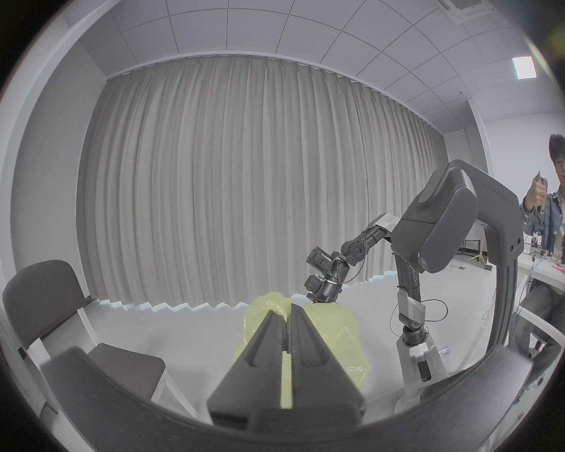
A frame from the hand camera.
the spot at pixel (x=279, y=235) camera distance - 148.8 centimetres
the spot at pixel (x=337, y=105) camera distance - 153.1 centimetres
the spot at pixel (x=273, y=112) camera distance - 138.5 centimetres
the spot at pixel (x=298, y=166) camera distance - 147.8 centimetres
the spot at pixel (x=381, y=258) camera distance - 183.0 centimetres
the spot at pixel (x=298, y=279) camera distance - 156.0 centimetres
